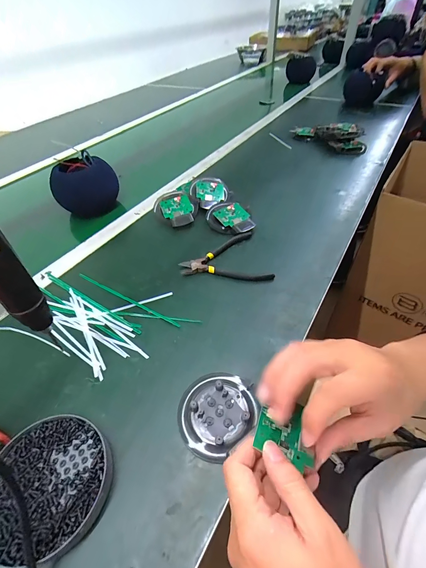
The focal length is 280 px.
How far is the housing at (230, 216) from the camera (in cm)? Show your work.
Opposite edges: (206, 221), (253, 221)
Physical size parallel to the image plane ~ 9.3 cm
Apparent size = 253 - 206 = 47 px
Distance from the camera = focal length * physical size / apparent size = 280 * 9.3 / 47 = 55.4 cm
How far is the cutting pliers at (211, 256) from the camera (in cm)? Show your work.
Opposite edges: (181, 274), (274, 274)
Physical size parallel to the image plane ~ 16.0 cm
Apparent size = 274 - 181 = 93 px
Distance from the camera = focal length * physical size / apparent size = 280 * 16.0 / 93 = 48.2 cm
